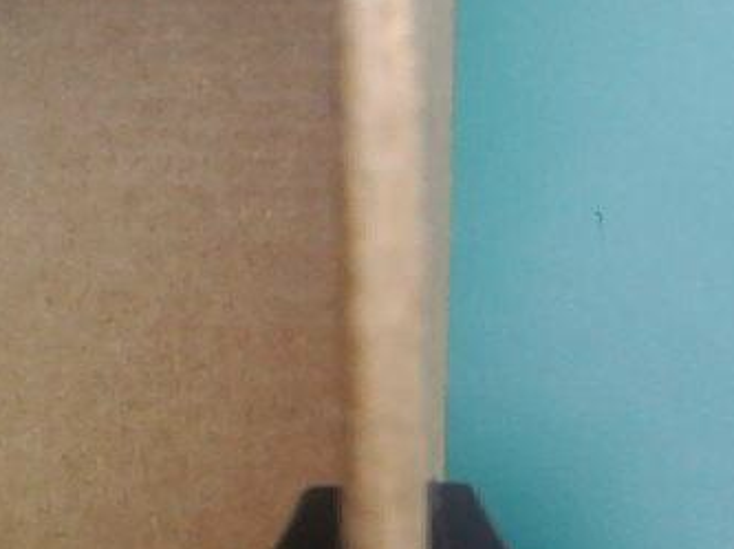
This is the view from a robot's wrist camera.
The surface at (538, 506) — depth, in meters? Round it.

0.39

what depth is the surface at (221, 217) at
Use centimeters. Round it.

17

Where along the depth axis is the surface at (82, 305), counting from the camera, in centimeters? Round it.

17

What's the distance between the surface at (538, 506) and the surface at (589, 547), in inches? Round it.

1

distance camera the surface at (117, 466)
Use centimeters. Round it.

17

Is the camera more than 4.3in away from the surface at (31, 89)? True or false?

True.

